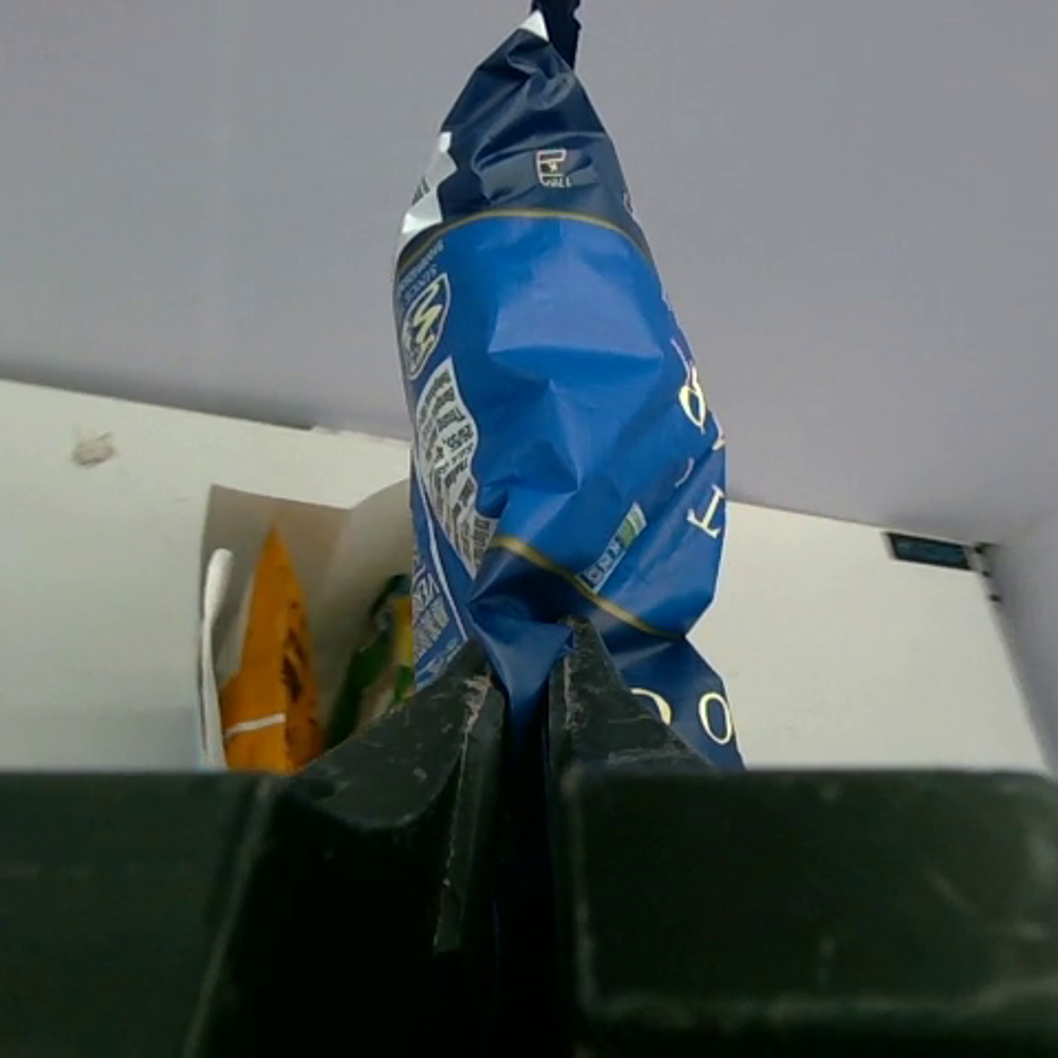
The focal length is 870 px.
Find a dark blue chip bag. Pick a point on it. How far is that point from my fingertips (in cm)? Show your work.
Where the fingertips would meet: pixel (540, 634), depth ≈ 14.9 cm
Dark blue chip bag: pixel (567, 430), depth ≈ 12.3 cm
Ahead = object depth − fingertip depth = 12.3 − 14.9 = -2.6 cm
Right of the fingertips ≈ 0.5 cm
Down from the fingertips ≈ -3.2 cm
Straight-line distance = √(ahead² + right² + down²) = √((-2.6)² + 0.5² + (-3.2)²) = 4.2 cm
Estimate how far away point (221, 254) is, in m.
0.558
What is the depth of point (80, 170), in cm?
49.8
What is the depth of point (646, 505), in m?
0.139
